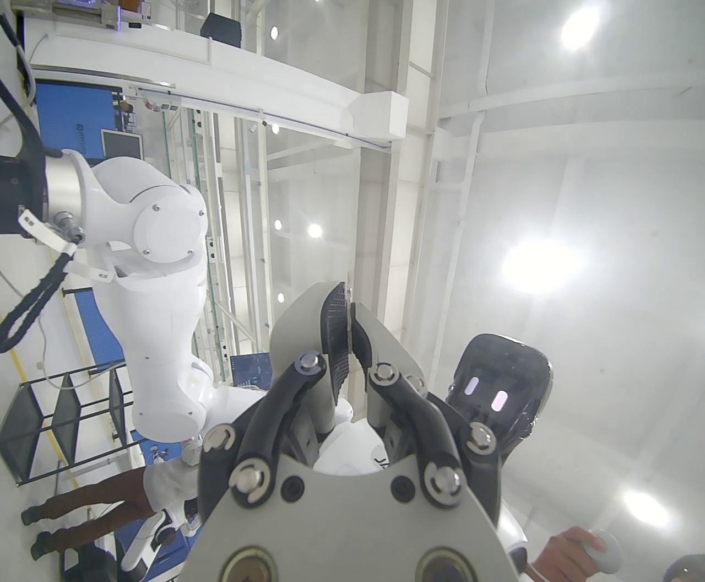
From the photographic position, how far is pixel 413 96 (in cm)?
417.9

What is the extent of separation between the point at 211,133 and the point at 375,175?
10.058ft

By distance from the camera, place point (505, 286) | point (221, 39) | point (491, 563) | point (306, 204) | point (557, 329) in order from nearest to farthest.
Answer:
1. point (491, 563)
2. point (221, 39)
3. point (557, 329)
4. point (505, 286)
5. point (306, 204)

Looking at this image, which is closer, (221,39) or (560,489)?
(221,39)

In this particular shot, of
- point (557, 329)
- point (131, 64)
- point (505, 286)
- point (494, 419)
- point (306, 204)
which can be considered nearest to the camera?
point (494, 419)

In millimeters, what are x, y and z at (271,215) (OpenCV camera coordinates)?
(-1504, -1695, 5093)

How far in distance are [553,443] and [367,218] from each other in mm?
4886

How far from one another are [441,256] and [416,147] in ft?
6.376

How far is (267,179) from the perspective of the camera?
498.3 cm

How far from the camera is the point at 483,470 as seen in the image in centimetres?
6.6

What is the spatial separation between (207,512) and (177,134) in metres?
6.157

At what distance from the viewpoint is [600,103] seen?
9.701ft

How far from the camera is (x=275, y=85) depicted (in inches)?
133.65

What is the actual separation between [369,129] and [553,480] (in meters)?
6.333

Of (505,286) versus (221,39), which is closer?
(221,39)

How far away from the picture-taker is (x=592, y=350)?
340.2cm

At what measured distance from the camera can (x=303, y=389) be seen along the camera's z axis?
0.085 m

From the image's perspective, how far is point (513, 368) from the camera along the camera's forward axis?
466 mm

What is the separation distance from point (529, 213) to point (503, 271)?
91.7 cm

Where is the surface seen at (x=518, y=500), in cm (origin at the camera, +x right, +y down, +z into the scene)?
(303.5, 355.2, 444.6)

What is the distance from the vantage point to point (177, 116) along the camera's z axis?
4.261 metres

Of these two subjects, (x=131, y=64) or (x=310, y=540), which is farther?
(x=131, y=64)

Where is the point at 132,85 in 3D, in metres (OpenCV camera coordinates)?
(-2.495, -2.504, 2.777)
